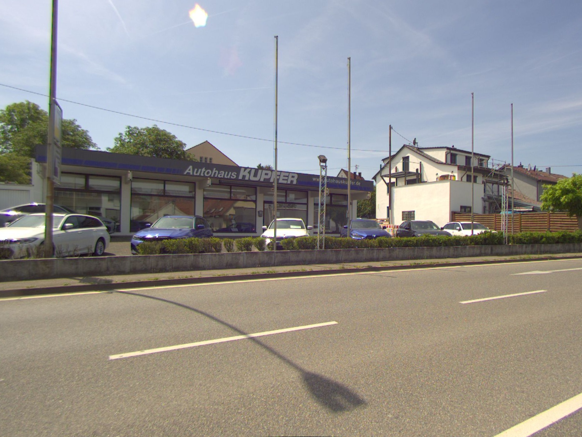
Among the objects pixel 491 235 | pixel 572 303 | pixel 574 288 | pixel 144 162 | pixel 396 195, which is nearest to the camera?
pixel 572 303

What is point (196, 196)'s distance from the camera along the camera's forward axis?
21759 millimetres

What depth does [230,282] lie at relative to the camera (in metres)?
8.33

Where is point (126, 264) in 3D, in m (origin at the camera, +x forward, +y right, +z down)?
(9.07, -4.09, 1.09)

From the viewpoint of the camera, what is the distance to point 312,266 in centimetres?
1013

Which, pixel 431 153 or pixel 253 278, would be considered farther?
pixel 431 153

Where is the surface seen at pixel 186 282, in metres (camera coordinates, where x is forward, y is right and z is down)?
(8.14, -2.35, 1.38)

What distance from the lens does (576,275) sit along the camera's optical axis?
32.3ft

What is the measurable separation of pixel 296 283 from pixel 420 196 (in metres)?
27.7

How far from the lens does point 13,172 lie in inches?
939

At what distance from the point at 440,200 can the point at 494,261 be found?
19.2 meters

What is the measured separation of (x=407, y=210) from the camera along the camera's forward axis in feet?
113

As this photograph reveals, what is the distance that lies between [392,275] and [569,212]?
18.0 meters

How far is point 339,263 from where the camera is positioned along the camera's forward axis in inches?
418

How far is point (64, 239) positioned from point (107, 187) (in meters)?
9.75

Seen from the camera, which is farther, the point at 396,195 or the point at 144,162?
the point at 396,195

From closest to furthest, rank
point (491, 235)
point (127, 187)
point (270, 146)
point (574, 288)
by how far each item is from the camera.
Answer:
point (574, 288), point (270, 146), point (491, 235), point (127, 187)

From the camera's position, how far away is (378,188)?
44372 millimetres

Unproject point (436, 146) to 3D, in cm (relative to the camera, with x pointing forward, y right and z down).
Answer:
(3816, 1569, -748)

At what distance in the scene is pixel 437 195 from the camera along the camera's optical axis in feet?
103

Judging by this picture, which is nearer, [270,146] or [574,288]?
[574,288]

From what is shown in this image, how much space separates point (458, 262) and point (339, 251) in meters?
4.46

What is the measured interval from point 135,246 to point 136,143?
33462 millimetres
